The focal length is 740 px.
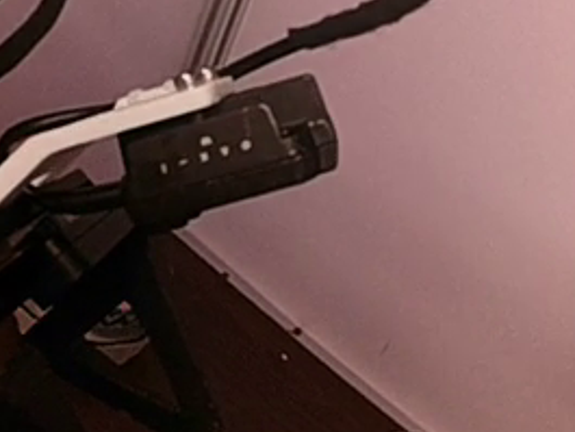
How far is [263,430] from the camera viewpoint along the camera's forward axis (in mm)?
606

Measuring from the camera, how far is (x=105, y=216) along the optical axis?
21.9 cm

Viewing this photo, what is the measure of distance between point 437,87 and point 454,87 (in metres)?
0.016

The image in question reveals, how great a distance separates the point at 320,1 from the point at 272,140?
1.803ft

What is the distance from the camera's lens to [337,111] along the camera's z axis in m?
0.692

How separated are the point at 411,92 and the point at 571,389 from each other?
11.81 inches

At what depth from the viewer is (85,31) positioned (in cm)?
62.8

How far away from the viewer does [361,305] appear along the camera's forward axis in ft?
2.350

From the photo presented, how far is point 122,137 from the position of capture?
0.562 ft

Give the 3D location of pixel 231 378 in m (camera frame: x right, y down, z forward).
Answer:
(-0.051, 0.145, 0.648)

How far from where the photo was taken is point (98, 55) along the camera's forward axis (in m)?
0.657

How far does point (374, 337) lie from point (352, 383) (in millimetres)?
50

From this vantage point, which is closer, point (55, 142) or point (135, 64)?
point (55, 142)

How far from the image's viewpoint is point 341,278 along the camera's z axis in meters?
0.724

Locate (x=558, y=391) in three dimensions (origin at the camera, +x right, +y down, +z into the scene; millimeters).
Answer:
(237, 156, 607)

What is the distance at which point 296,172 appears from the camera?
0.547 feet

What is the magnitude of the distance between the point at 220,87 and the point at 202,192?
24 mm

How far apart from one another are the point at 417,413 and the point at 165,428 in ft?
1.599

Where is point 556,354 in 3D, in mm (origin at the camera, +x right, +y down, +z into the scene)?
(232, 122, 604)
